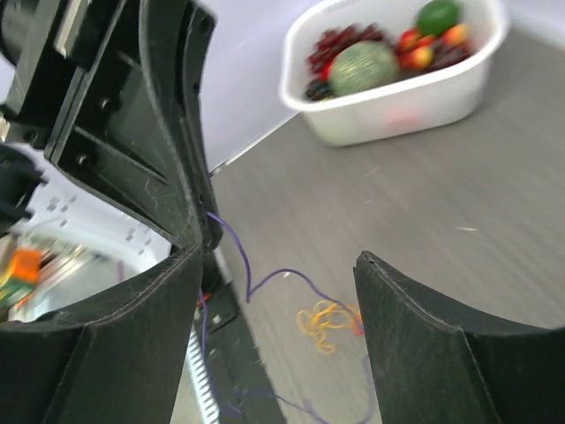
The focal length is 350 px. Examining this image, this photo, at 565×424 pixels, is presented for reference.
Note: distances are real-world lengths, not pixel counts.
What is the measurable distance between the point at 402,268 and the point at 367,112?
254 mm

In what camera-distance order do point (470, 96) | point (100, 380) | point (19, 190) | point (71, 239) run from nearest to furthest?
point (100, 380)
point (19, 190)
point (71, 239)
point (470, 96)

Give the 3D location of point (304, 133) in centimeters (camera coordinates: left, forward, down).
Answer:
(-4.3, 73.9, -16.6)

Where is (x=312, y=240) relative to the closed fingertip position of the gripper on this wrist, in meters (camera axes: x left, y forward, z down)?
(-0.052, 0.462, 0.033)

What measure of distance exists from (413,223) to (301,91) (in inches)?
12.84

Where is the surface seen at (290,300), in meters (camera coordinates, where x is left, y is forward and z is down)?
(-0.010, 0.577, 0.149)

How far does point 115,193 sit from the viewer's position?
167mm

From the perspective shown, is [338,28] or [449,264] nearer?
[449,264]

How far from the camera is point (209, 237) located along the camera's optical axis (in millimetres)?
162

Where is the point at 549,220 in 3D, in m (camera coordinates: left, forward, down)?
(-0.364, 0.469, 0.012)

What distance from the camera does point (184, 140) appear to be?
0.16 meters

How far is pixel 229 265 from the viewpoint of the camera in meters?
0.66

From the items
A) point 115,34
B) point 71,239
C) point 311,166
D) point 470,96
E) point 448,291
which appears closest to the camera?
point 115,34

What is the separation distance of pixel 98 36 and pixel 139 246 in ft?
1.30

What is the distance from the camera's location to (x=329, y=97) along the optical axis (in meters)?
0.66

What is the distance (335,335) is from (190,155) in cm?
43.4

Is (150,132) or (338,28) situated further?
(338,28)

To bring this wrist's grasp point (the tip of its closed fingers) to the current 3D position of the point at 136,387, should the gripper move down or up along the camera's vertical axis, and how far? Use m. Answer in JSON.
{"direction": "down", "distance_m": 0.025}

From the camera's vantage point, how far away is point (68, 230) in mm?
433

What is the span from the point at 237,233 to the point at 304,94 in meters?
0.30

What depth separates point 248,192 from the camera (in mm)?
730

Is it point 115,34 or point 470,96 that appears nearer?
point 115,34

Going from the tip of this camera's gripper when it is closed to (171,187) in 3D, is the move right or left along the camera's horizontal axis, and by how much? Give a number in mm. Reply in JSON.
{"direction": "left", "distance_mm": 49}

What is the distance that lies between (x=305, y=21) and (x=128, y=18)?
620mm

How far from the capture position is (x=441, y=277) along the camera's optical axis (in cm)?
49.3

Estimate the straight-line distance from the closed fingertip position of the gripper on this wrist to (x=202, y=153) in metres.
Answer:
0.06

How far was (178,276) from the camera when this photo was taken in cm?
11.6
